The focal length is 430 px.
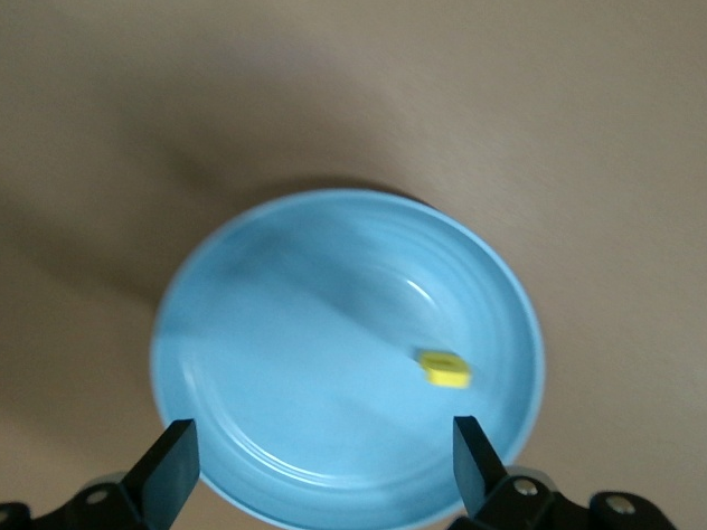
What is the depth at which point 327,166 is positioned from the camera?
0.21m

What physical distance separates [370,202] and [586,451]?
0.668 ft

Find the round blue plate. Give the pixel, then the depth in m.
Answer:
(273, 330), 0.231 m

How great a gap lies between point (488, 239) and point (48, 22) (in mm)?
233

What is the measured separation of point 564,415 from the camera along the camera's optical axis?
0.829 ft

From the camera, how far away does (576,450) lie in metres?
0.26

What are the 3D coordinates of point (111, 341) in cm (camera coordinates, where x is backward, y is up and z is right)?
(-24.1, -4.3, -13.5)

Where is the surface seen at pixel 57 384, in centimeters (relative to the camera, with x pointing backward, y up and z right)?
(-24.8, -6.9, -17.1)

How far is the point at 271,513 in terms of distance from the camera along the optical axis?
0.802 ft

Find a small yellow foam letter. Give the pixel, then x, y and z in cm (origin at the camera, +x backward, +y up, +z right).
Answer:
(445, 368), at (-22.1, -5.3, 4.7)

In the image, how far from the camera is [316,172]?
215 mm

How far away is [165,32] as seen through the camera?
0.20m

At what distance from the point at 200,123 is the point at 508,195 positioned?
0.16 metres

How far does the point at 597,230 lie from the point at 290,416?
194mm

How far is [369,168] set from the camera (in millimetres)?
215

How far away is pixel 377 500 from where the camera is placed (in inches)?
9.89

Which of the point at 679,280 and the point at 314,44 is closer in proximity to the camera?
the point at 314,44

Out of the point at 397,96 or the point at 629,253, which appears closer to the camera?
the point at 397,96

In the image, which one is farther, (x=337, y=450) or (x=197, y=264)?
(x=337, y=450)
